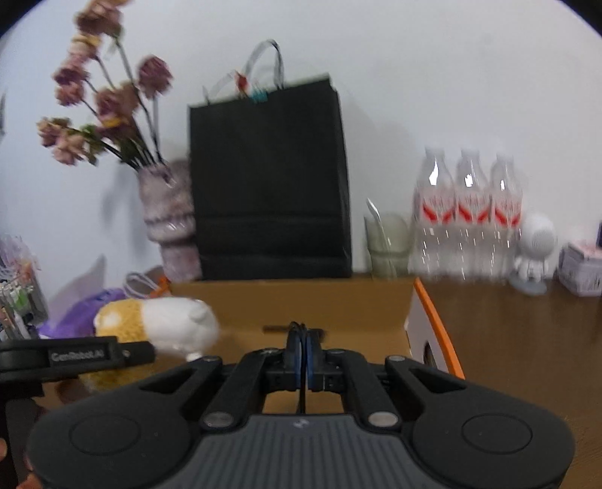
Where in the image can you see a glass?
(388, 244)

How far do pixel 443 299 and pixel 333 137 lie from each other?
0.945 ft

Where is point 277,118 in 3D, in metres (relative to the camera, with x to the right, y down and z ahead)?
(-0.037, -0.222, 0.361)

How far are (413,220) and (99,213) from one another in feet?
2.839

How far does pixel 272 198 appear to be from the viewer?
406mm

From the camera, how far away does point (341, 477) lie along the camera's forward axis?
0.127 ft

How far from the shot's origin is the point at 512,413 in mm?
47

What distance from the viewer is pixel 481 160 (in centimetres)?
38.5

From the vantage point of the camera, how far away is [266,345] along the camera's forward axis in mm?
335

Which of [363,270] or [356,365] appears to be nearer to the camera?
[356,365]

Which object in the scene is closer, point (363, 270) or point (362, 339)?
point (362, 339)

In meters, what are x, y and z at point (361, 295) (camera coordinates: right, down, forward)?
(0.068, 0.028, 0.322)

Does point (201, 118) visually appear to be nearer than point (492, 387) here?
No

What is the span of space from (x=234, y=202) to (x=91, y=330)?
292 mm

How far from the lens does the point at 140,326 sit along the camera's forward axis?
20.5 centimetres

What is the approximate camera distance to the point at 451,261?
438 millimetres

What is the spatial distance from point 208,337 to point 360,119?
413 millimetres

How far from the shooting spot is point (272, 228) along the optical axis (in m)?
0.424
